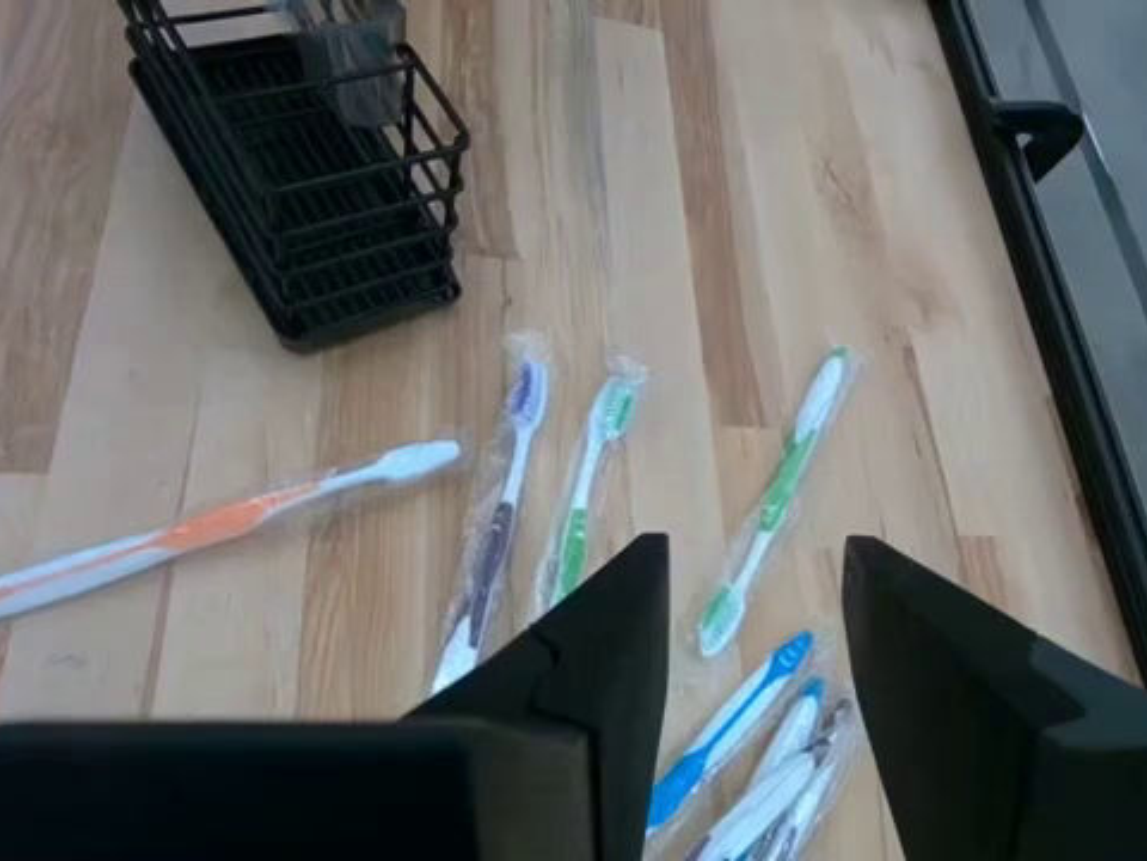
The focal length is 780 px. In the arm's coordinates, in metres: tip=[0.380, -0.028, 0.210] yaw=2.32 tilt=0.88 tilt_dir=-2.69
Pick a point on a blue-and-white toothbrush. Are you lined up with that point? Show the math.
Blue-and-white toothbrush: at (749, 704)
Where the gripper would land if it went straight down: (521, 727)
Offset right in the picture ≈ 0.093 m
Offset up in the picture ≈ 0.012 m
Picture right, in the arm's axes = (cos(yaw), sin(yaw)) = (cos(2.32), sin(2.32)) = (-0.681, 0.732)
Picture up, in the arm's axes = (-sin(yaw), cos(yaw)) = (-0.732, -0.681)
Move = offset right · picture right + offset up · picture up = 0.093 · (-0.681, 0.732) + 0.012 · (-0.732, -0.681) = (-0.072, 0.060) m
Target = tip + move = (0.380, -0.028) + (-0.072, 0.060) = (0.308, 0.032) m
Length of the move = √((-0.072)² + 0.060²) = 0.094 m
Lined up (within 0.02 m)? 0.094 ≥ 0.02, so no
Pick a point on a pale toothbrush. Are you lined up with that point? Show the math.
Pale toothbrush: at (722, 613)
Where the gripper would land if it went straight down: (521, 727)
Offset right in the picture ≈ 0.082 m
Offset up in the picture ≈ 0.050 m
Picture right, in the arm's axes = (cos(yaw), sin(yaw)) = (cos(2.32), sin(2.32)) = (-0.681, 0.732)
Picture up, in the arm's axes = (-sin(yaw), cos(yaw)) = (-0.732, -0.681)
Move = offset right · picture right + offset up · picture up = 0.082 · (-0.681, 0.732) + 0.050 · (-0.732, -0.681) = (-0.092, 0.026) m
Target = tip + move = (0.380, -0.028) + (-0.092, 0.026) = (0.288, -0.002) m
Length of the move = √((-0.092)² + 0.026²) = 0.096 m
Lined up (within 0.02 m)? 0.096 ≥ 0.02, so no
